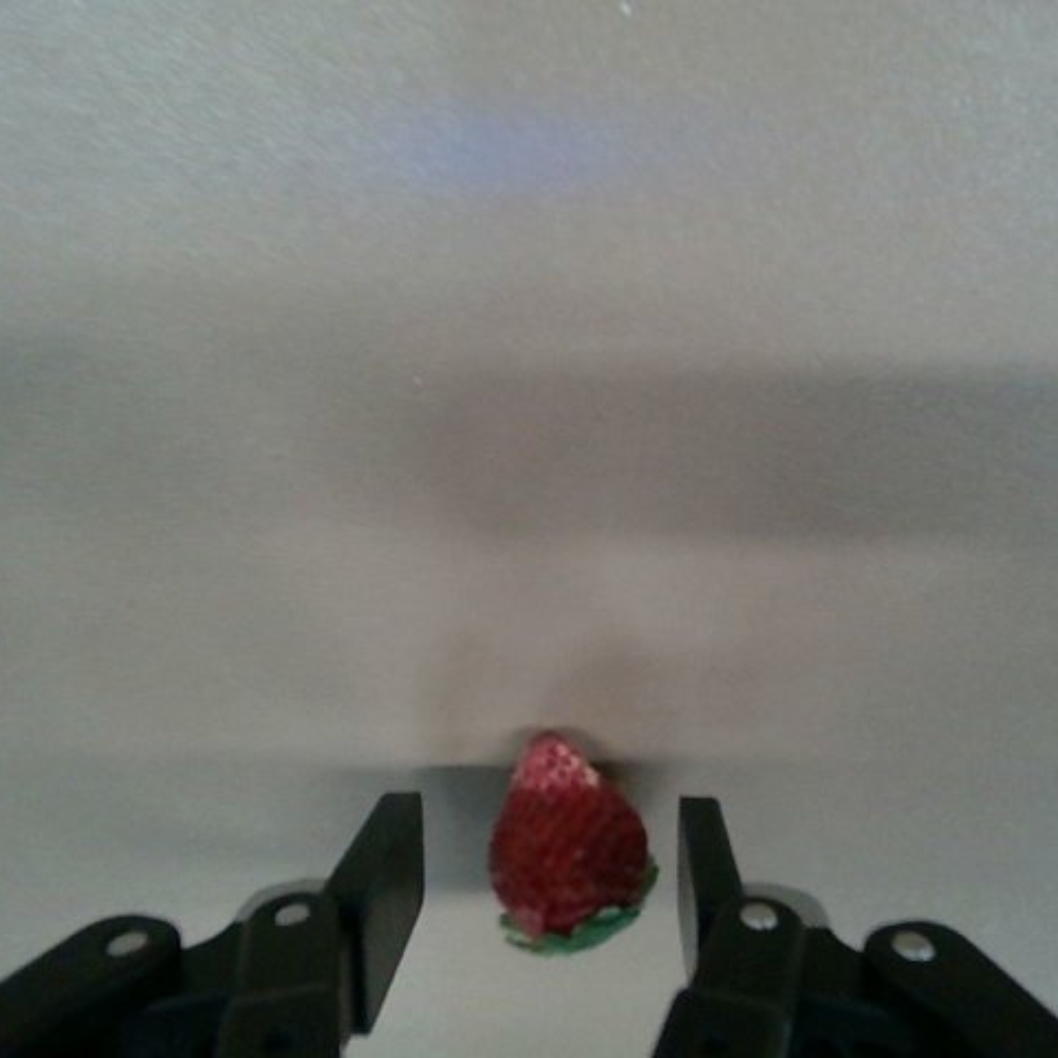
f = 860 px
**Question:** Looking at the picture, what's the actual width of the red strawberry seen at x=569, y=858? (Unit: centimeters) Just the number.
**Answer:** 2.6

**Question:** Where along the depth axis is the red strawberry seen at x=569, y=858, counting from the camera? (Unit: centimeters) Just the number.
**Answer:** 14.4

